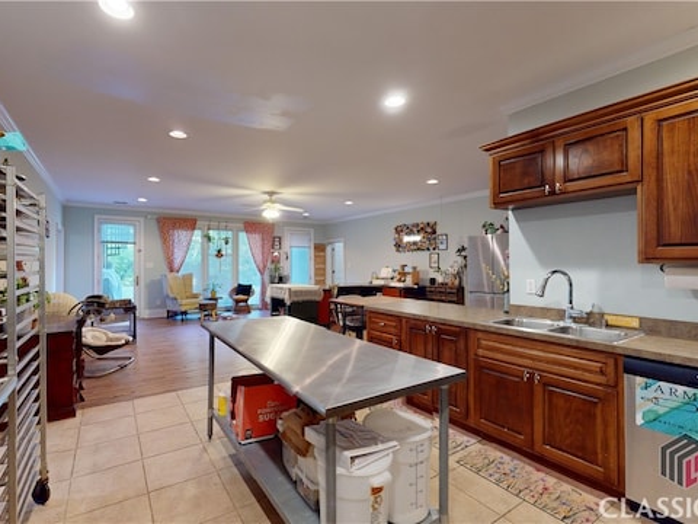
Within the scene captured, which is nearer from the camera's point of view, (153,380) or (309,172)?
(153,380)

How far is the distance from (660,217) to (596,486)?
153 cm

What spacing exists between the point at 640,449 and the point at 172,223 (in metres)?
8.49

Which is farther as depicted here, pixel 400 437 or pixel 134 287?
pixel 134 287

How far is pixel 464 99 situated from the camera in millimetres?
2871

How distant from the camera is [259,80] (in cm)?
242

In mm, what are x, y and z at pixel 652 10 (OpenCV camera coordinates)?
(1525, -1281, 1967)

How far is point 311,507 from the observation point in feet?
5.03

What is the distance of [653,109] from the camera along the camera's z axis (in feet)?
6.94

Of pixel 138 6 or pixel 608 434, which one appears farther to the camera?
pixel 608 434

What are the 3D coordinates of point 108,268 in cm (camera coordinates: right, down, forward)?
(-543, 15, 734)

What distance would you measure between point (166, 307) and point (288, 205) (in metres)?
3.80

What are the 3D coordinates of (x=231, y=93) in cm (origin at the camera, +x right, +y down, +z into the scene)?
(-91, -128, 259)

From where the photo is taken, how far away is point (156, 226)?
7.88 metres

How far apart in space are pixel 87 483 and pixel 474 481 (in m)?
2.26

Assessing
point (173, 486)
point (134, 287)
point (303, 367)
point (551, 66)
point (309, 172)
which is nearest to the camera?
point (303, 367)

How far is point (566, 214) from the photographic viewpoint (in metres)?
2.77

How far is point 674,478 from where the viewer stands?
6.01 feet

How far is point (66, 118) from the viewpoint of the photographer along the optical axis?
2.86 m

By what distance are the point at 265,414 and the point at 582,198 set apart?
2.54m

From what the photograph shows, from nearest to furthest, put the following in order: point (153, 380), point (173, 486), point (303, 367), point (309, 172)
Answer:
point (303, 367) → point (173, 486) → point (153, 380) → point (309, 172)

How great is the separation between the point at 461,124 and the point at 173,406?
3674 millimetres

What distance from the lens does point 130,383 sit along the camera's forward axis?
11.5 feet
